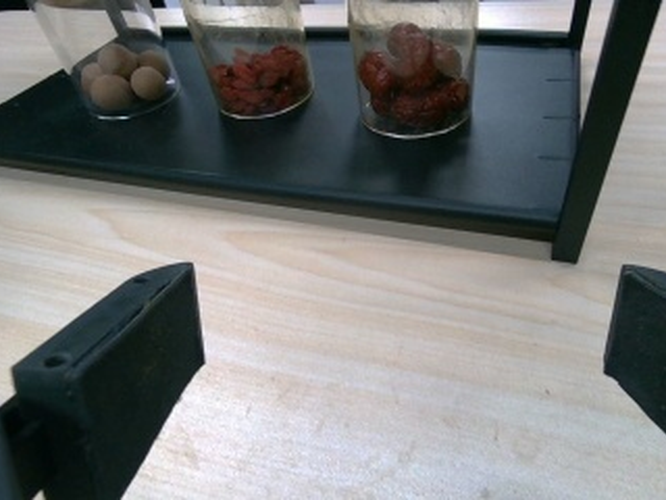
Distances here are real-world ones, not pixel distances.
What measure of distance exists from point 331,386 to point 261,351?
31 mm

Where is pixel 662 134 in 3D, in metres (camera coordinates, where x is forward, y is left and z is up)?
(0.226, -0.174, 0.061)

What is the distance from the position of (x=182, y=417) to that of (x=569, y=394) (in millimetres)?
127

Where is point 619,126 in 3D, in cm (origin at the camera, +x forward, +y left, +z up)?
(13.3, -8.8, 3.8)

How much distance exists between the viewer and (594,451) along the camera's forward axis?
12.6 centimetres

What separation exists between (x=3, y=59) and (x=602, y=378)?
567 millimetres

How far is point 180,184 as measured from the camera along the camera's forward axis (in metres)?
0.240

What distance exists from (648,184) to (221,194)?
207 millimetres

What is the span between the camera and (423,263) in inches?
7.40

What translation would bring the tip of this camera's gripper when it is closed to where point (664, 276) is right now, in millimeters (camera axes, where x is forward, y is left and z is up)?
(-33, -45, 2)

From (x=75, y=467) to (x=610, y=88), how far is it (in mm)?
154

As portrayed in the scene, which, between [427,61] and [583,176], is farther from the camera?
[427,61]

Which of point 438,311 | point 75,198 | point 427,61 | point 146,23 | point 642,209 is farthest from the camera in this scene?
point 146,23

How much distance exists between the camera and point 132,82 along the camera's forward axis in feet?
0.963

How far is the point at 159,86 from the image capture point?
0.306 m

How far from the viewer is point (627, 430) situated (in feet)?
0.420

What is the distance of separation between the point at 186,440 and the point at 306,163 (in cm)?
14.4

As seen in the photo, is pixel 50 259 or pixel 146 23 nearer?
pixel 50 259

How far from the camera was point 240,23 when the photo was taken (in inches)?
9.69

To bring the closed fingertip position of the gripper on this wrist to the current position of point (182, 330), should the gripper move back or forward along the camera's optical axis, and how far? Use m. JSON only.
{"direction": "back", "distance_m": 0.025}

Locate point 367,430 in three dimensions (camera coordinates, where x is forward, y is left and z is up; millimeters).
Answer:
(142, -11, -57)

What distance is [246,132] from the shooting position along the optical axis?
0.272m

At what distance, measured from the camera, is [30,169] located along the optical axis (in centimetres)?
29.0

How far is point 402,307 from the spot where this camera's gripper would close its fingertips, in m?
0.065

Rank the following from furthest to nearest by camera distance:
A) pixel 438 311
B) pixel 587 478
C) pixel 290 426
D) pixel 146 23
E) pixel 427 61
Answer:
pixel 146 23 > pixel 427 61 > pixel 438 311 > pixel 290 426 > pixel 587 478

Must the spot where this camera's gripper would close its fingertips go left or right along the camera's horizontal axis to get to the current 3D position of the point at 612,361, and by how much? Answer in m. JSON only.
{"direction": "right", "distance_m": 0.041}

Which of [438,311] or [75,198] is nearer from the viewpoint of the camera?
[438,311]
